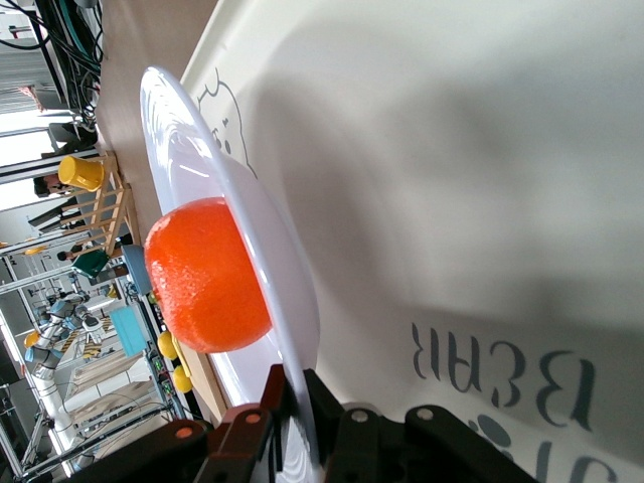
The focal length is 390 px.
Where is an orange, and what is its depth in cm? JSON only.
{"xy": [197, 262], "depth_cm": 15.5}
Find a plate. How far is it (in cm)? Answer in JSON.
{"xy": [191, 170], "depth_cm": 21.8}
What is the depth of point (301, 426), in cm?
12.9
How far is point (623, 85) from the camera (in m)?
0.088
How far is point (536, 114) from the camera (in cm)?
10.5
